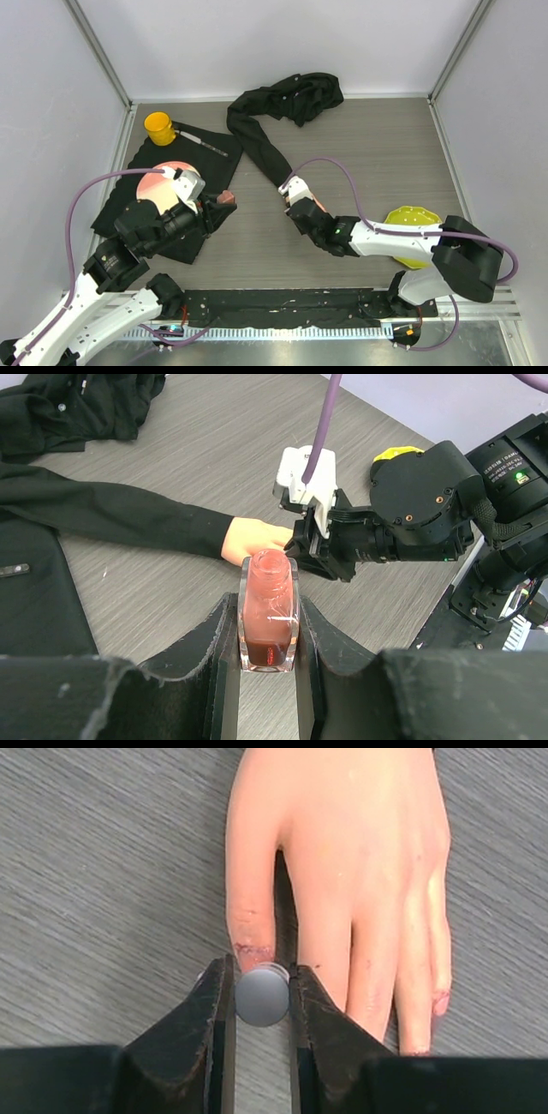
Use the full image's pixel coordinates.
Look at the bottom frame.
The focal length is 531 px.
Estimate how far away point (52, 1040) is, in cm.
19.3
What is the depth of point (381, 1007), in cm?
19.0
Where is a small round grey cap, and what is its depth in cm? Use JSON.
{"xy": [262, 994], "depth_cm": 14.0}
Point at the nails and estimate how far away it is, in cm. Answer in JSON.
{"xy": [249, 954], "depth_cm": 18.4}
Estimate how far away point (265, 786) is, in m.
0.18
